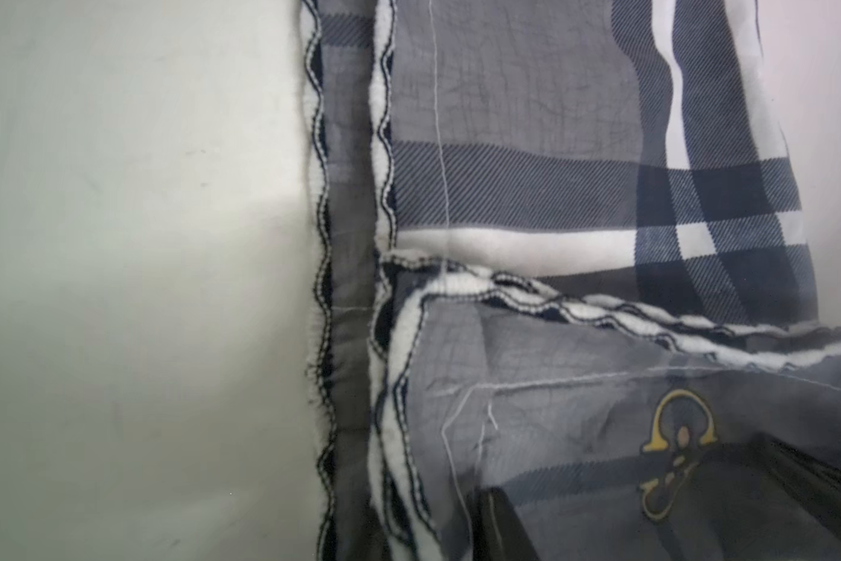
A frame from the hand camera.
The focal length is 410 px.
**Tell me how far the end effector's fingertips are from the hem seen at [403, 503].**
27 mm

